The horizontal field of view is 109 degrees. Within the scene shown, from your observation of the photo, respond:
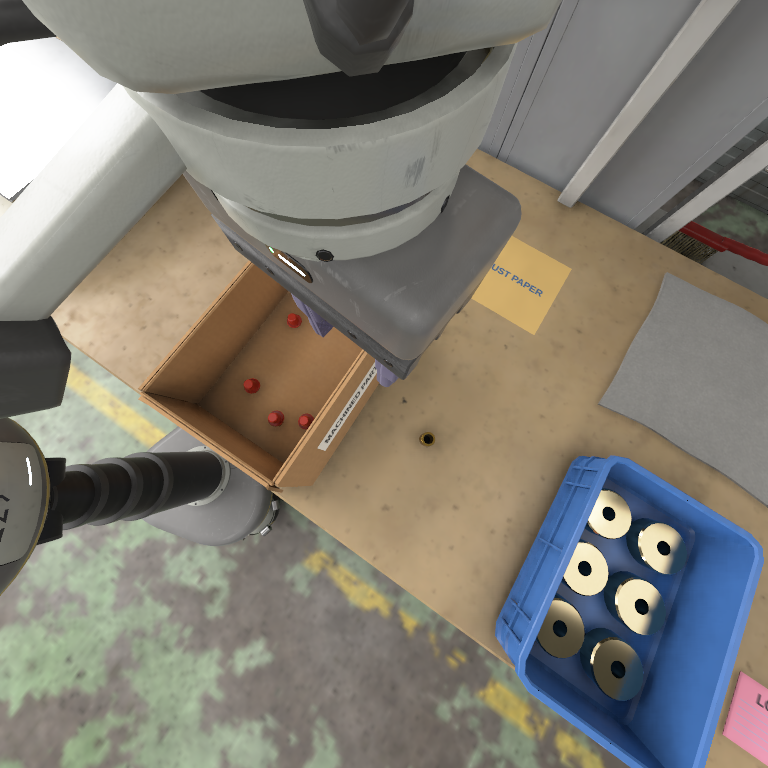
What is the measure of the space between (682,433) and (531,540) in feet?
0.941

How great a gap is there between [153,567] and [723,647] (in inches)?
63.00

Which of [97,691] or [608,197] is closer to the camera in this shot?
[608,197]

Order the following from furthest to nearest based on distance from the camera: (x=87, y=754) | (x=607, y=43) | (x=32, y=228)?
(x=87, y=754)
(x=607, y=43)
(x=32, y=228)

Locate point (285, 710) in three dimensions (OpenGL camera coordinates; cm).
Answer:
(-36.6, -121.2, -100.8)

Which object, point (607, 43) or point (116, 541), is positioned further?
point (116, 541)

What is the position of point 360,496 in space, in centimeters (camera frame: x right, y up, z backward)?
(-3.3, -15.9, -38.5)

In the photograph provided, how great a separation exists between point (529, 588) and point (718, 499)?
326mm

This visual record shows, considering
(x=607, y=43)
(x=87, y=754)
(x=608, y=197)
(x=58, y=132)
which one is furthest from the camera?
(x=87, y=754)

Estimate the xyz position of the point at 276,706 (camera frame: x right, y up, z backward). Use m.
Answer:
(-0.400, -1.200, -1.010)

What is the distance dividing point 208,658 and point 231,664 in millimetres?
92

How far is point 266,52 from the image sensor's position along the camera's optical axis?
29 millimetres

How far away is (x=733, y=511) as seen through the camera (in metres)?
0.392

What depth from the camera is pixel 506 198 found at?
7.0 cm

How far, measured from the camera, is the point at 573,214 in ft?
1.648

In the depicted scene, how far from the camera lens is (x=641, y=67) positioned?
0.363 meters

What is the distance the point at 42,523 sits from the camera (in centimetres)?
37.0

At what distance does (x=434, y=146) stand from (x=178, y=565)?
156.3 centimetres

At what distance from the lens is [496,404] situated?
0.419m

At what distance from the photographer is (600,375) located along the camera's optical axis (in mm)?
434

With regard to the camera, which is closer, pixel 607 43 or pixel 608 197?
pixel 607 43

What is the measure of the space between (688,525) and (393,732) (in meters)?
1.312

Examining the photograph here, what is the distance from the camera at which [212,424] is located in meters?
0.356
